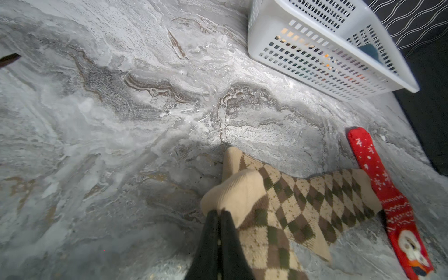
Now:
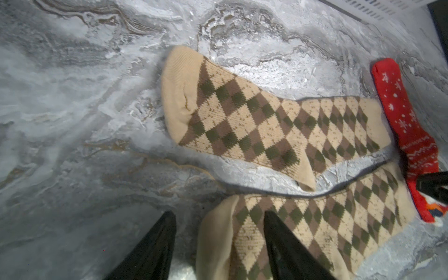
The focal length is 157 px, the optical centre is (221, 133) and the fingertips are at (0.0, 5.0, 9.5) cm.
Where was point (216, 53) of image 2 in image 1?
[230, 117]
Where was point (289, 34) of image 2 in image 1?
[282, 106]
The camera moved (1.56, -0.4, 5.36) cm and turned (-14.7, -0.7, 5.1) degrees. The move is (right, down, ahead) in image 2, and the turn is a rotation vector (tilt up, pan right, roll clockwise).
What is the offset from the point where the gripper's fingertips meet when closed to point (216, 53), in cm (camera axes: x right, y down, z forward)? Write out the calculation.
Match in image 1: (230, 117)
Lens distortion: small, but non-square pixels can throw off triangulation
Estimated depth: about 15.7 cm
Right of the camera: about -0.5 cm
Down from the camera: about -7.5 cm
From the fingertips = (right, down, depth) - fingertips = (-0.5, -7.5, 15.7) - (0.0, 5.0, 9.5) = (-0.5, -12.5, 6.2) cm
Would the fingertips close on that exact spot? no
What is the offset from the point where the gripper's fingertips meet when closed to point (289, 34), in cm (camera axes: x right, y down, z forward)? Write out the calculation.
Match in image 1: (282, 106)
Lens distortion: small, but non-square pixels can throw off triangulation
Estimated depth: about 20.2 cm
Right of the camera: about 8.9 cm
Down from the camera: about -12.0 cm
From the fingertips = (right, down, depth) - fingertips = (8.9, -12.0, 20.2) - (0.0, 5.0, 9.5) = (8.9, -17.0, 10.7) cm
Would the fingertips close on that exact spot? no
